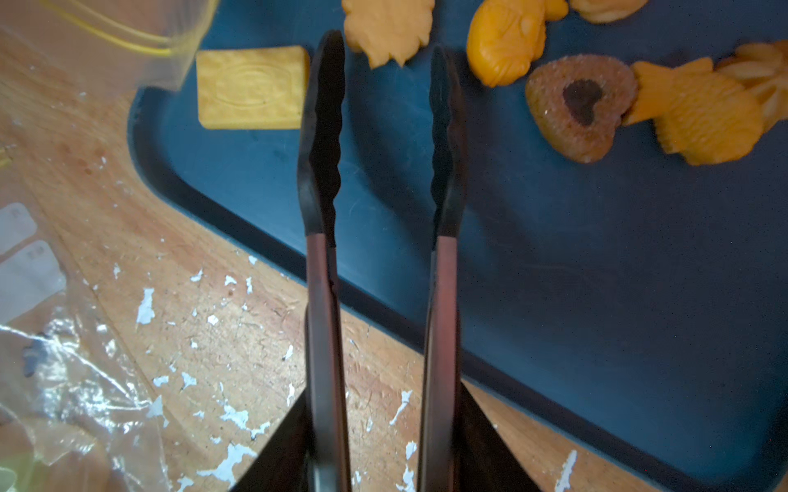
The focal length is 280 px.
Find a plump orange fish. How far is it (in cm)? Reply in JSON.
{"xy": [505, 40], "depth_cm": 12.9}
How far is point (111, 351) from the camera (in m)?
0.154
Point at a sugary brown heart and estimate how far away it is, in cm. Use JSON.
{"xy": [579, 106], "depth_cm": 13.6}
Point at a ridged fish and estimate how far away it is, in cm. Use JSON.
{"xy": [699, 124], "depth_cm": 13.2}
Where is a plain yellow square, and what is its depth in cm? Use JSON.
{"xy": [252, 87], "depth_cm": 13.7}
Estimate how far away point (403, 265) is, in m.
0.150
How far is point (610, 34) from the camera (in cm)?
14.5
